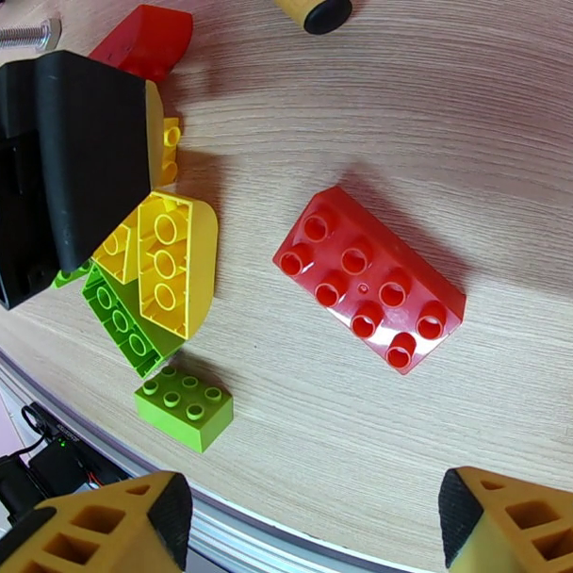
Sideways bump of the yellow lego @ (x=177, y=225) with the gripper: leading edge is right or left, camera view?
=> Left
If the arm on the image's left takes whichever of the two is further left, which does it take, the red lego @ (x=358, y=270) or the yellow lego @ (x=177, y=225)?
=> The yellow lego
